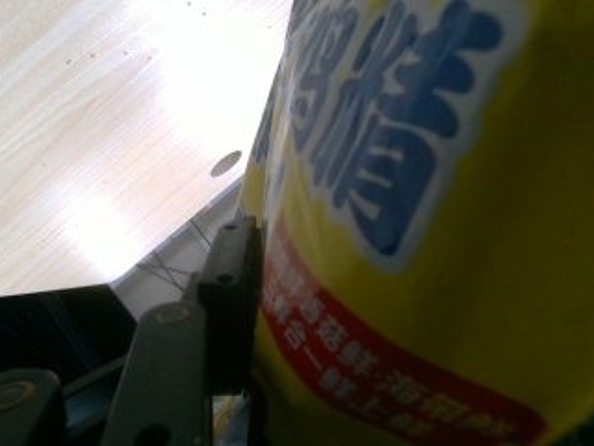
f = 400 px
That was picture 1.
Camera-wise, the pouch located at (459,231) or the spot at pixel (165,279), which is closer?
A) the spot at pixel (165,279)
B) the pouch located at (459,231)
B
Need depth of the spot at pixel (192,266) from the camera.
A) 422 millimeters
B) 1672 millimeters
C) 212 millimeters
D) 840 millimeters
B
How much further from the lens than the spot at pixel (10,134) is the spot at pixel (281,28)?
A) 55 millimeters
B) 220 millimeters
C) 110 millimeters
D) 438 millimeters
C
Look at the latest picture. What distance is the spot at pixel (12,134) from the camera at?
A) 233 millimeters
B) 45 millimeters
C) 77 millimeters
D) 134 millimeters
A
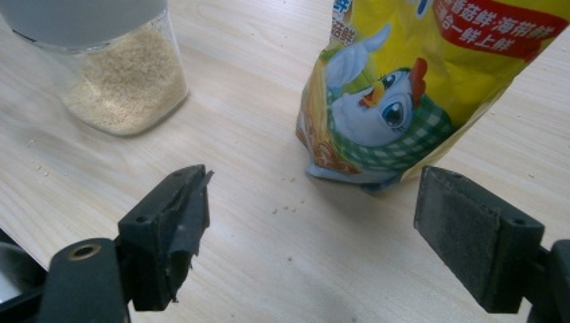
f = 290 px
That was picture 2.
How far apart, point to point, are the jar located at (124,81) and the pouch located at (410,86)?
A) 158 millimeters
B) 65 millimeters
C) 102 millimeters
A
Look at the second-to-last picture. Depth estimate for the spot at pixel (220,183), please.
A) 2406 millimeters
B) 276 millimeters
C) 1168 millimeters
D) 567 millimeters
D
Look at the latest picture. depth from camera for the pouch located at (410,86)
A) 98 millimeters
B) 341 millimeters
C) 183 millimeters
A
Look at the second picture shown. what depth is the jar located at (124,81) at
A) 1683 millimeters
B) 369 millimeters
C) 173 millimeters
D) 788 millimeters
C
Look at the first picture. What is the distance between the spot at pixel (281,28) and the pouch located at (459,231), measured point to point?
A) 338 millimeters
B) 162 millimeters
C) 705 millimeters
A
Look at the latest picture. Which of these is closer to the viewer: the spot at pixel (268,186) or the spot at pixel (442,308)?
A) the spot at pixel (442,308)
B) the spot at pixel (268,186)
A
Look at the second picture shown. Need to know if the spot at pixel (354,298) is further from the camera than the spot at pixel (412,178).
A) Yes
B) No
B
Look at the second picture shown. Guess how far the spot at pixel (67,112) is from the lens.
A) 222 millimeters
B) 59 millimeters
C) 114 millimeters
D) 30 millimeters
A
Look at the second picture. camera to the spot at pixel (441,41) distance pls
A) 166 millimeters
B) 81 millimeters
B
